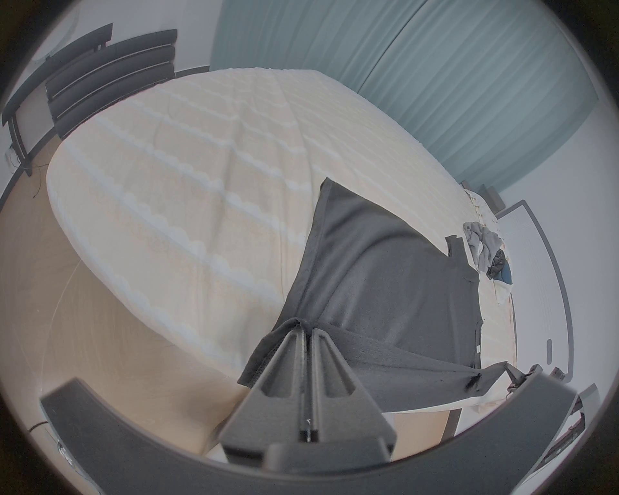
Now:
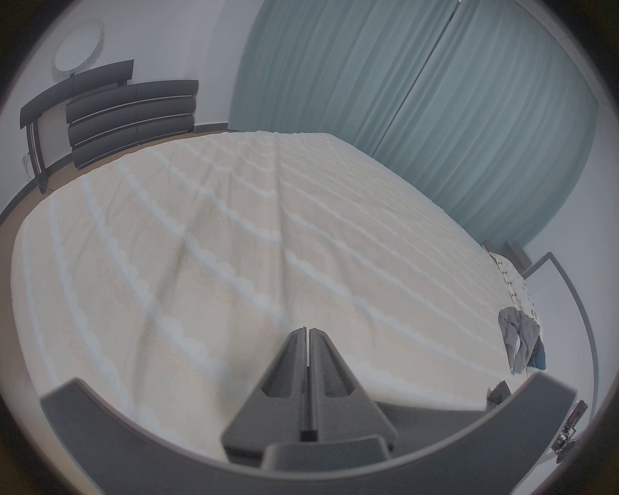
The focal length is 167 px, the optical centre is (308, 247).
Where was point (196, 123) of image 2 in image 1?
[176, 71]
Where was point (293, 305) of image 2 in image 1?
[310, 154]
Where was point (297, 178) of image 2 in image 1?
[297, 100]
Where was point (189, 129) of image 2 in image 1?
[168, 78]
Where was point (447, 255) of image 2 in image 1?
[417, 167]
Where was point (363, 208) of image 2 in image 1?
[348, 122]
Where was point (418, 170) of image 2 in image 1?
[401, 107]
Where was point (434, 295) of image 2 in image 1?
[401, 179]
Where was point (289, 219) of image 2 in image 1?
[299, 120]
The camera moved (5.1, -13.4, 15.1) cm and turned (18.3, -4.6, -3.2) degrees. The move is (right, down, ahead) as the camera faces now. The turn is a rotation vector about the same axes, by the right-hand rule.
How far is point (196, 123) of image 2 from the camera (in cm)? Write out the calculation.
In image 1: (176, 71)
Lens distortion: too large to triangulate
Depth ≈ 132.2 cm
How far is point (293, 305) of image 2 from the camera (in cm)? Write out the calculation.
In image 1: (310, 154)
Lens distortion: too large to triangulate
Depth ≈ 17.0 cm
